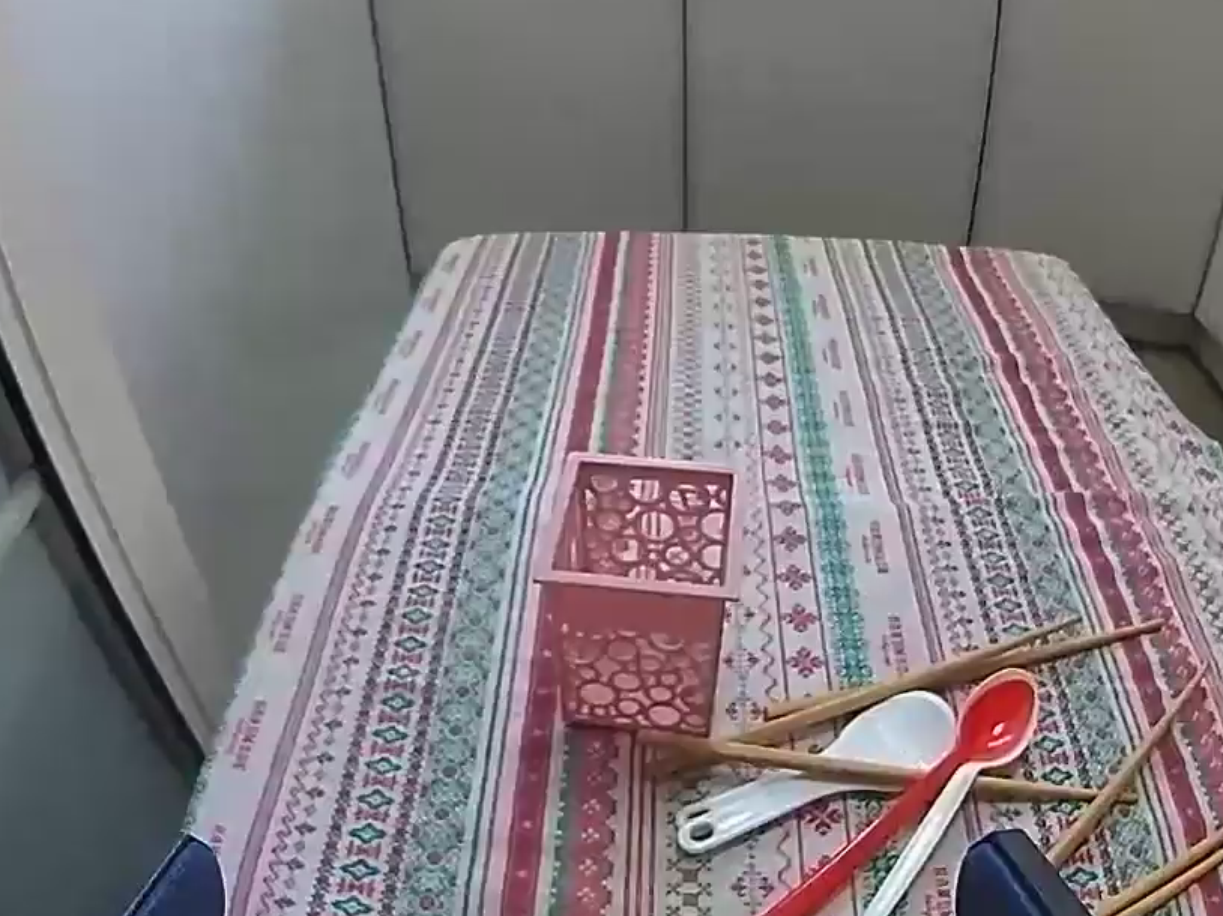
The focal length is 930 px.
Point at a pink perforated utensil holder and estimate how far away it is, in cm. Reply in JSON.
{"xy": [652, 641], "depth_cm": 37.1}
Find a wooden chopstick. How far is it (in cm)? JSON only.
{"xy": [1019, 655], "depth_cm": 43.6}
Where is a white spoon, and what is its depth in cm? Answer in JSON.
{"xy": [903, 730], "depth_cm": 40.7}
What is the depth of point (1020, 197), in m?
1.116
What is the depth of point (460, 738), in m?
0.422
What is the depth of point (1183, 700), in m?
0.402
